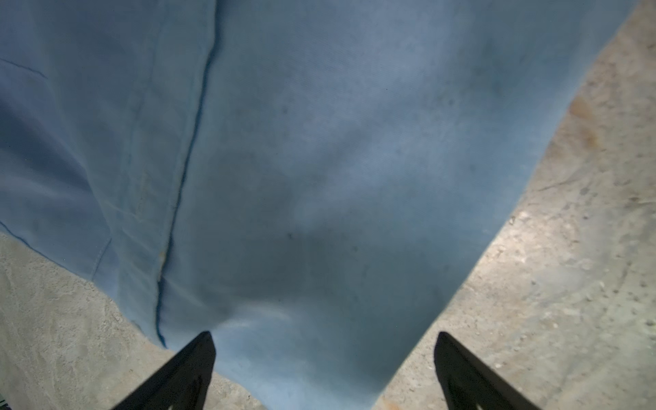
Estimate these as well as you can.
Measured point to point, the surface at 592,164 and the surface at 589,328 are 6.8 centimeters apart.
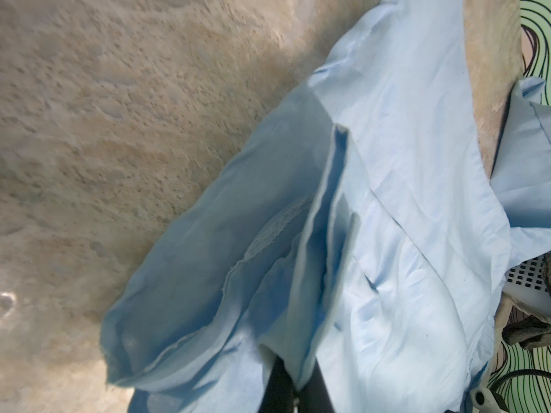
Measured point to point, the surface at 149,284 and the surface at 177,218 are 2.9 centimeters apart.
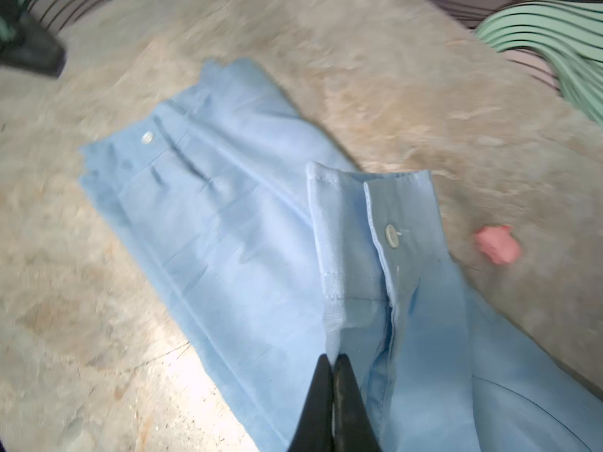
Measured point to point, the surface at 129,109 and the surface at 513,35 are 54.3 centimeters apart.
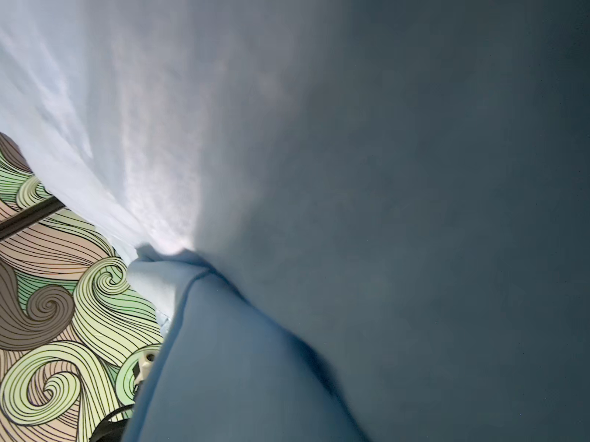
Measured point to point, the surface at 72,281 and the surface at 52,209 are 21.3 centimeters apart.
